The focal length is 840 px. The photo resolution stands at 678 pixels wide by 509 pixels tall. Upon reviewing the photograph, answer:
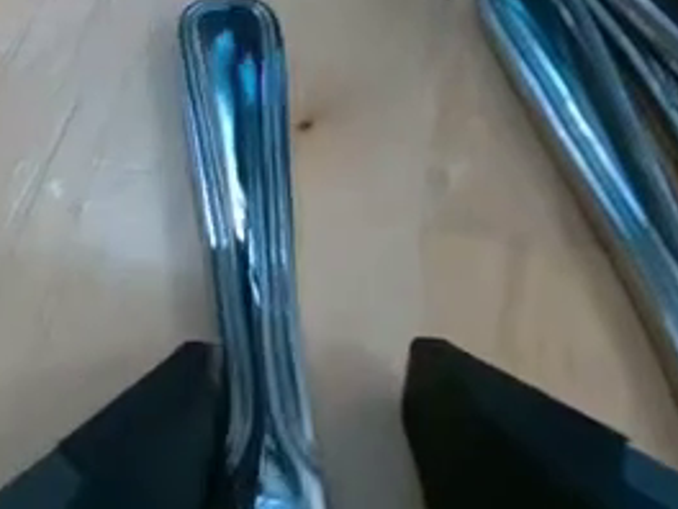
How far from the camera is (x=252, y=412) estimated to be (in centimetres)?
10.3

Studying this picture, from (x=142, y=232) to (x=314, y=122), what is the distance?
0.037 metres

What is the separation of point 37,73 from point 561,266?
0.098m

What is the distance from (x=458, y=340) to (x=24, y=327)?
0.198ft

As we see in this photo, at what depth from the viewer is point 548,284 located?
0.408 feet

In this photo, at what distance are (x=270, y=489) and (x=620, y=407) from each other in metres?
0.047

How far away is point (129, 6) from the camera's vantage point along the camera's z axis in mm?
165

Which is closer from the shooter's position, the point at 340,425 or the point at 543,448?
the point at 543,448

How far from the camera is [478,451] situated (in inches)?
3.35

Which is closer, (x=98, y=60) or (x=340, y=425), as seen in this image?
(x=340, y=425)

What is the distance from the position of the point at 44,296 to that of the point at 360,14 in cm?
8.5

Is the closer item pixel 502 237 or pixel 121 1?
pixel 502 237

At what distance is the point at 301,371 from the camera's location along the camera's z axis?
0.108 metres

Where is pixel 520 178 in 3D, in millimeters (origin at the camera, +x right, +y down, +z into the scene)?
(28, -12, 138)

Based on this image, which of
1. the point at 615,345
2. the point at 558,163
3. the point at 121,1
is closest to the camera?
the point at 615,345

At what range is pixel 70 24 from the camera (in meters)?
0.160

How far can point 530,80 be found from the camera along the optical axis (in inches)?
5.86

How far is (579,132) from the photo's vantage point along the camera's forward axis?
0.141m

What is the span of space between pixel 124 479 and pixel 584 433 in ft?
0.138

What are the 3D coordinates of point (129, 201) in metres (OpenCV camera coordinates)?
(-0.033, -0.008, 0.130)

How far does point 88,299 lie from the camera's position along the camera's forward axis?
0.384 feet

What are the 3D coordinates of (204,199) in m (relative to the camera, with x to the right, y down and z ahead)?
(-0.021, -0.008, 0.125)

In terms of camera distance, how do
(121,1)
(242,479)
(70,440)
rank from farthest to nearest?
(121,1)
(242,479)
(70,440)
